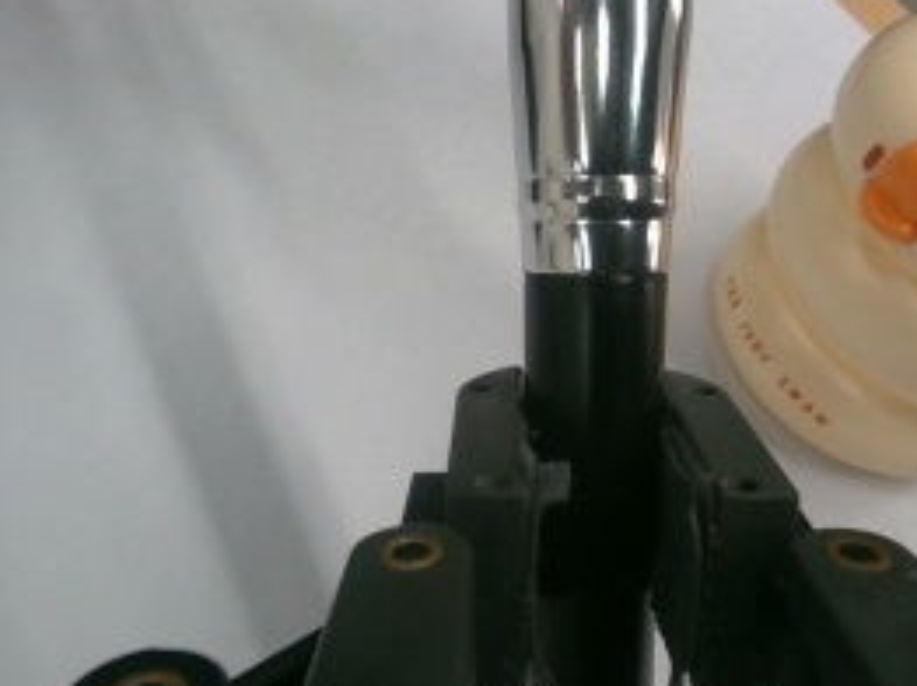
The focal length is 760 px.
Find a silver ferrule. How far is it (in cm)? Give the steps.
Pixel: (596, 29)
Opposite edges: (519, 127), (677, 127)
Size in the image = 677 − 519 = 158 px
True size ≈ 1.6 cm
Distance from the camera = focal length × true size / size in the image = 760 × 1.6 / 158 = 7.7 cm
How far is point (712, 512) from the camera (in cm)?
7.1
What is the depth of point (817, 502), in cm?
22.2
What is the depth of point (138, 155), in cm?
22.6
